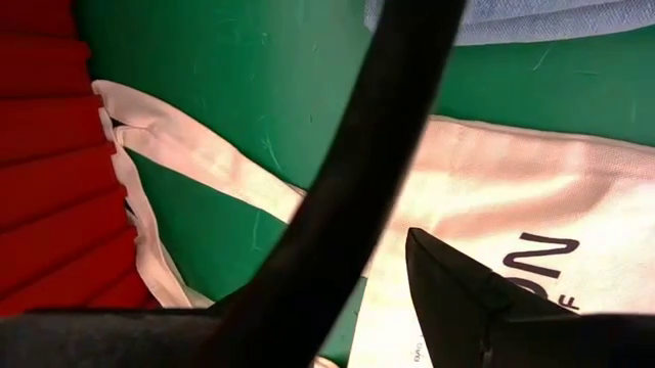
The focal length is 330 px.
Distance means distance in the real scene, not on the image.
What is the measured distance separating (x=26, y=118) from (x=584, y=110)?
0.280m

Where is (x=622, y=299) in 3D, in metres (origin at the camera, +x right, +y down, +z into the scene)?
(0.151, 0.058, 0.170)

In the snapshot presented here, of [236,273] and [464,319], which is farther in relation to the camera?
[236,273]

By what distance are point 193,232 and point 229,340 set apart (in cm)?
22.3

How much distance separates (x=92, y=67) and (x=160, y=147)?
0.070 metres

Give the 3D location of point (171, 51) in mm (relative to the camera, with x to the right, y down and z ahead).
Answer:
(-97, -84, 201)

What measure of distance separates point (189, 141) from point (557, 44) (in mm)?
207

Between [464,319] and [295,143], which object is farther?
[295,143]

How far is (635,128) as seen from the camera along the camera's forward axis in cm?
14.9

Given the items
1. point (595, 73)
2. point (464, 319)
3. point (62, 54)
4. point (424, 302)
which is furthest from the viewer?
point (62, 54)

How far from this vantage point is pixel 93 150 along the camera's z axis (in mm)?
211

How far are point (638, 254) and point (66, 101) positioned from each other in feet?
1.053

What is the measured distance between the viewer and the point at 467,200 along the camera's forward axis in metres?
0.175

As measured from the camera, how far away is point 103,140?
0.220 meters

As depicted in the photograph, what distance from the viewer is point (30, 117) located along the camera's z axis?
0.175m

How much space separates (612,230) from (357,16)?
0.165 m

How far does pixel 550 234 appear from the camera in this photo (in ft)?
0.556

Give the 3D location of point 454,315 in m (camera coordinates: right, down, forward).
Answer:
(0.026, 0.027, 0.070)

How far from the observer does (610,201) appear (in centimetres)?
15.7

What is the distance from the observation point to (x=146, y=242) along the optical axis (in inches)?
9.55

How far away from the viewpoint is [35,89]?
0.179 meters

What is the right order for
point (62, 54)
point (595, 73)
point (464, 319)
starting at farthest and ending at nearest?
point (62, 54) > point (595, 73) > point (464, 319)

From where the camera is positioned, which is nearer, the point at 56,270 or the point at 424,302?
the point at 424,302
